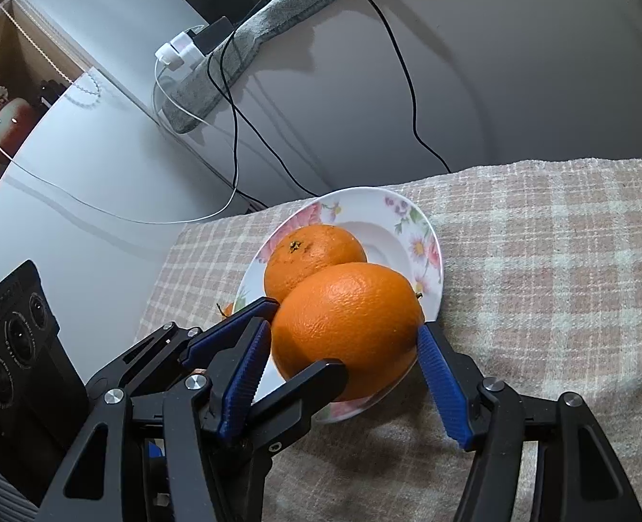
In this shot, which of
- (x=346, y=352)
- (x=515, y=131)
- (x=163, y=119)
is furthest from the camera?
(x=163, y=119)

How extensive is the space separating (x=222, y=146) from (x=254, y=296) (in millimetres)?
395

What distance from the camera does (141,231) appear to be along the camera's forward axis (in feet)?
1.61

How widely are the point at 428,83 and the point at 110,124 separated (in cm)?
55.7

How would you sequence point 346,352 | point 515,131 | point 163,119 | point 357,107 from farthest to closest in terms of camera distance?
point 163,119 → point 357,107 → point 515,131 → point 346,352

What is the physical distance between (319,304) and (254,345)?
0.099 feet

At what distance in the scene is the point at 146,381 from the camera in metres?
0.12

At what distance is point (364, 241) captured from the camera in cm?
22.5

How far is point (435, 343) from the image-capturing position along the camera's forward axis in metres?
0.10

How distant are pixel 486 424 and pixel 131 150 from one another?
635mm

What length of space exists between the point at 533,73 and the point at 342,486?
41.5 centimetres

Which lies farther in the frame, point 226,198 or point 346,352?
point 226,198

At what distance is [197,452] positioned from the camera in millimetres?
52

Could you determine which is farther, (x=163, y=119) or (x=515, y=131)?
(x=163, y=119)

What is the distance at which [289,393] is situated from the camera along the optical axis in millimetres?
91

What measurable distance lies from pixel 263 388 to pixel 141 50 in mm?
682

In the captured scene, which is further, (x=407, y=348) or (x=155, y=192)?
(x=155, y=192)

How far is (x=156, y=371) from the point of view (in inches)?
4.89

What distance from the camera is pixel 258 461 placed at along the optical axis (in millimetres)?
77

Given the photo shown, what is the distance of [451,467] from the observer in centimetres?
12.0

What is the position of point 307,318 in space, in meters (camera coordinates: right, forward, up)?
(-0.005, 0.114, -0.023)

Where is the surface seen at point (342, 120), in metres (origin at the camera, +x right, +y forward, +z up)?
(0.028, 0.388, 0.200)

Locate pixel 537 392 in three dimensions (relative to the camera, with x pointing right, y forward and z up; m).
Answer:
(0.113, 0.113, -0.071)
